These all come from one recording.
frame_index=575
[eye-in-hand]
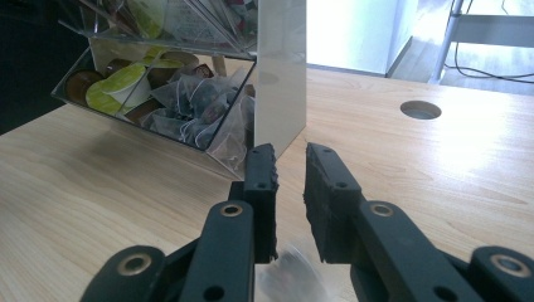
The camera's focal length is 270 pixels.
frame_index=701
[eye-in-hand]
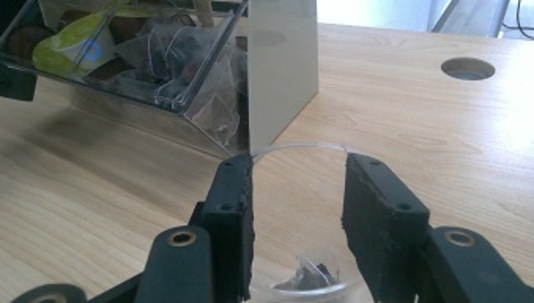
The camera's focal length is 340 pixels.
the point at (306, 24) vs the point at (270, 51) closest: the point at (270, 51)
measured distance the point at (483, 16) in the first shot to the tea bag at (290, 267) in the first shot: 179.0 cm
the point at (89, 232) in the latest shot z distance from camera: 24.7 cm
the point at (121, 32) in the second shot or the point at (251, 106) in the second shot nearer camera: the point at (251, 106) in the second shot
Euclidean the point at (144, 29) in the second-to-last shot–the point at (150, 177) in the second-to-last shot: 16.2 cm
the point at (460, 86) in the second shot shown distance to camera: 33.0 cm
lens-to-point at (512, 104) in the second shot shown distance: 29.8 cm
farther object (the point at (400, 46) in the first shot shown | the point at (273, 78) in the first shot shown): the point at (400, 46) in the first shot shown
